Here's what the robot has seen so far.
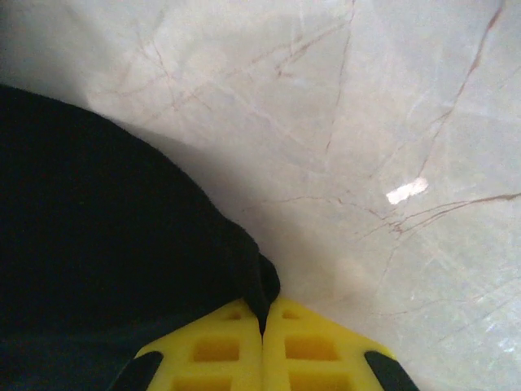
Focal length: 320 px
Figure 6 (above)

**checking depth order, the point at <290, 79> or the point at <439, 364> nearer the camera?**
The point at <290, 79>

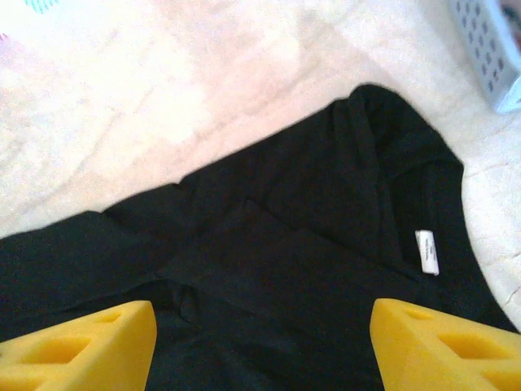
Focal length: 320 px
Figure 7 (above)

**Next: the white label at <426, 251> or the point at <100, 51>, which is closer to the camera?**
The white label at <426, 251>

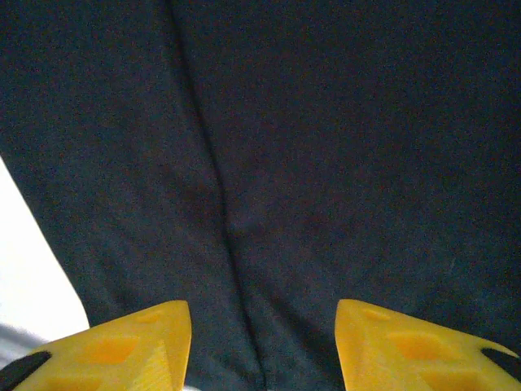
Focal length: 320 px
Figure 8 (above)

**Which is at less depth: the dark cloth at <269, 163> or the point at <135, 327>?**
The point at <135, 327>

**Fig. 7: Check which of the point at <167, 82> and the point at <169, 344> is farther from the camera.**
The point at <167, 82>

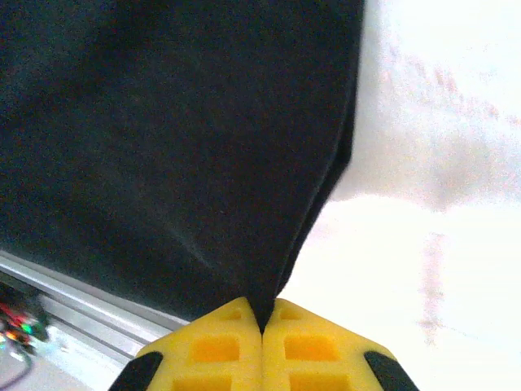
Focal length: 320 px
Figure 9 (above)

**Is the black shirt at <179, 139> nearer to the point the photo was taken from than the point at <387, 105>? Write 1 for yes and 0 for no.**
0

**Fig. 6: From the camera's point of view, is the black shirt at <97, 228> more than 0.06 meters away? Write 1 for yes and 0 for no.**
1

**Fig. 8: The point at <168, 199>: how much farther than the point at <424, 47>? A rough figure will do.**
0.06 meters

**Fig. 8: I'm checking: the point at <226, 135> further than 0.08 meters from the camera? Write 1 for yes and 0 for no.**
1

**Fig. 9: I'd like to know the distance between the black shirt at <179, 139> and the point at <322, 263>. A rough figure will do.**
0.09 meters

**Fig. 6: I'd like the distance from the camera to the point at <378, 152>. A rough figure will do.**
0.08 meters

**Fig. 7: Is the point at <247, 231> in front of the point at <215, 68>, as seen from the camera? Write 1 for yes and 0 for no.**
1

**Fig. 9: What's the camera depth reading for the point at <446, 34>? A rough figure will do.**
0.10 meters

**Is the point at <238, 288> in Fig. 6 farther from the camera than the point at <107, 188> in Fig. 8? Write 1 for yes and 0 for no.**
0

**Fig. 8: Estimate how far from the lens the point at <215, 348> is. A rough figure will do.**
0.19 meters

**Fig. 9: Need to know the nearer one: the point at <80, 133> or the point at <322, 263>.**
The point at <322, 263>

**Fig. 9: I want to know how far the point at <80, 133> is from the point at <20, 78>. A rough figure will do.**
0.05 meters

